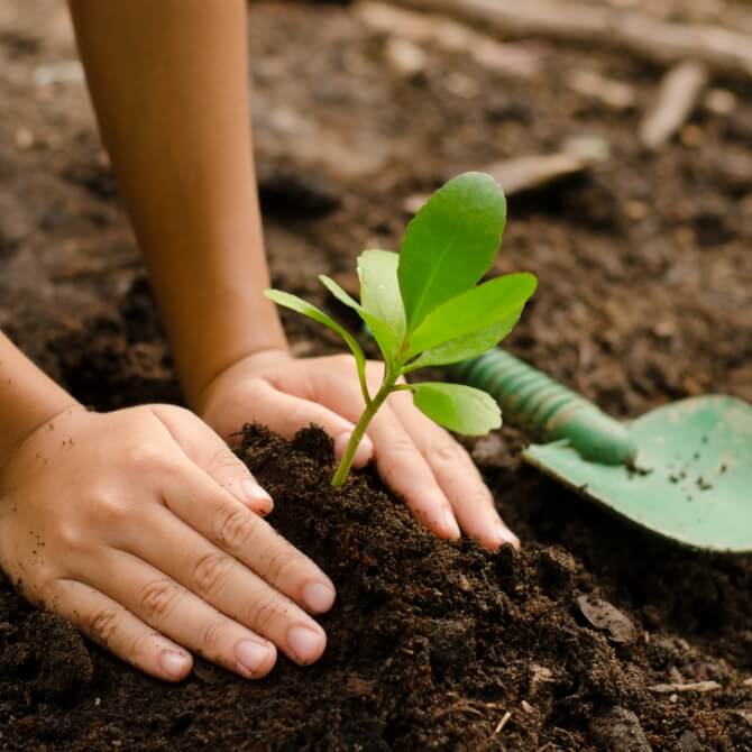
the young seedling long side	4.4 in
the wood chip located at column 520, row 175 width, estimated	0.9 in
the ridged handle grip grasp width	1.0 in
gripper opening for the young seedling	3.2 in
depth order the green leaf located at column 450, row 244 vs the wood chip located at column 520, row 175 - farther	The wood chip
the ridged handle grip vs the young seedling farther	The ridged handle grip
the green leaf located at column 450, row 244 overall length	2.3 in
